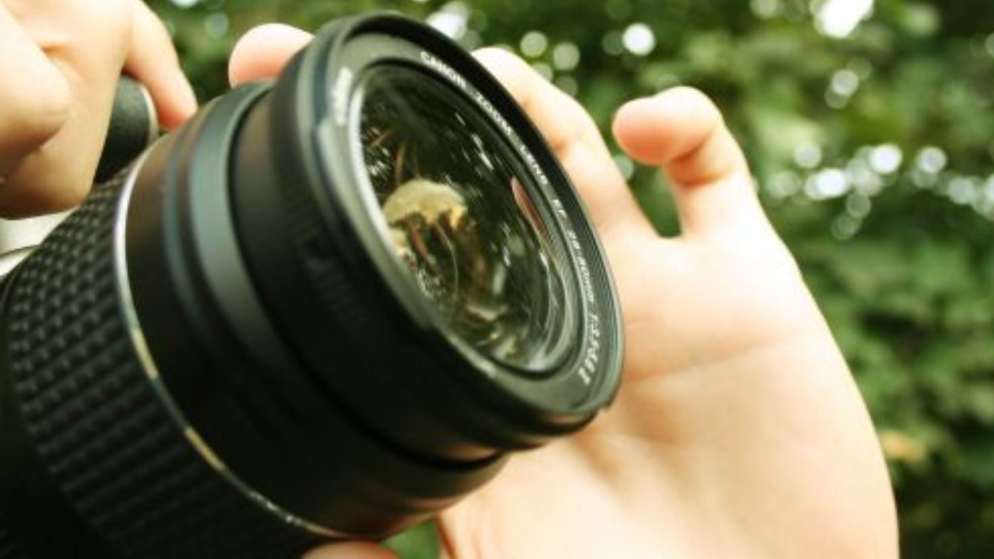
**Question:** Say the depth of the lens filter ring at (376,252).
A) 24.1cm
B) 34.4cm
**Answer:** A)

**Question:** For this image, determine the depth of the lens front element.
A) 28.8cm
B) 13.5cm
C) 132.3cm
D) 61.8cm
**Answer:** A)

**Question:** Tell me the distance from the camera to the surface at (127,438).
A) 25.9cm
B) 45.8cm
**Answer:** A)

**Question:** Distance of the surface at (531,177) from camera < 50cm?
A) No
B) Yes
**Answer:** B)

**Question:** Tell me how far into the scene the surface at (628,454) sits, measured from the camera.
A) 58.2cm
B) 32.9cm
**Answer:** B)

